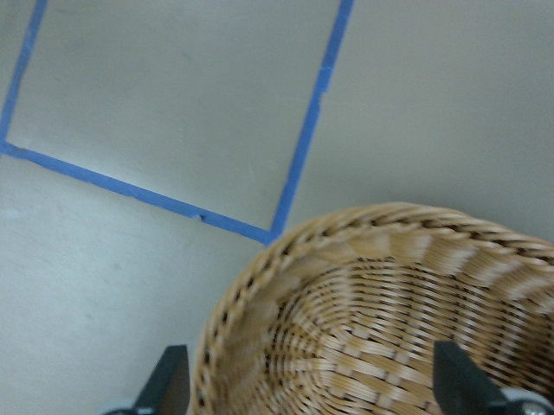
depth of the spot at (37,264)
[cm] Number only.

32.7

what depth is the spot at (485,195) at
[cm] Number only.

29.8

How much distance separates the camera from the spot at (269,325), in cm? Number only.

29.5

What distance is the spot at (305,289) from the camera at, in cm? Number only.

29.4

Judge whether the spot at (374,385) lies more than 45 centimeters away from the camera.

No.

Camera distance of the spot at (295,103), in cm? Number only.

31.1

